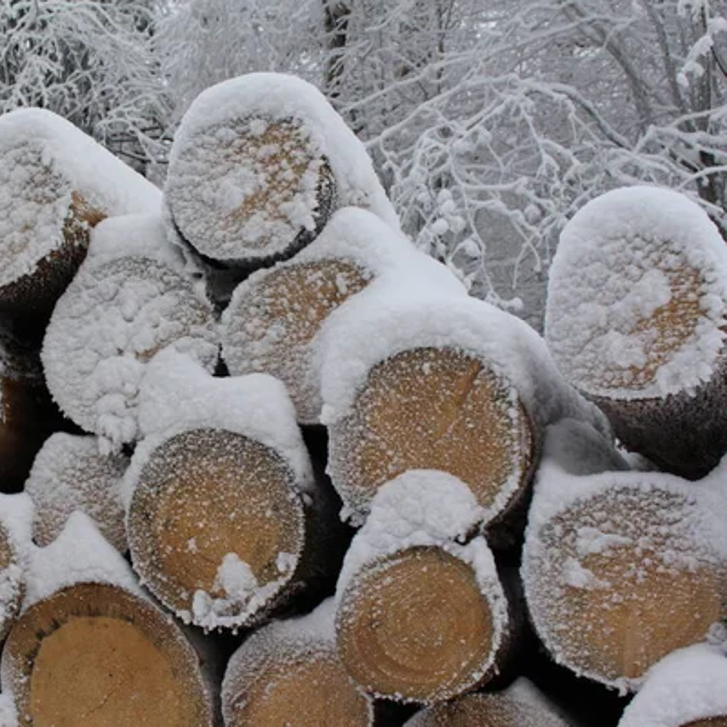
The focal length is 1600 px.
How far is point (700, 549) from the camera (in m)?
2.891
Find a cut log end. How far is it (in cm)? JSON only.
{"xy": [433, 429], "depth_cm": 306.2}
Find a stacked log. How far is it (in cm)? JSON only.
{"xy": [122, 326], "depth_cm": 347.7}
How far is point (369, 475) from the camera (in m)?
3.111
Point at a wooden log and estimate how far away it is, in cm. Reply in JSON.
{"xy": [438, 397], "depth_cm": 305.6}
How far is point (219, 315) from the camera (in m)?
3.455
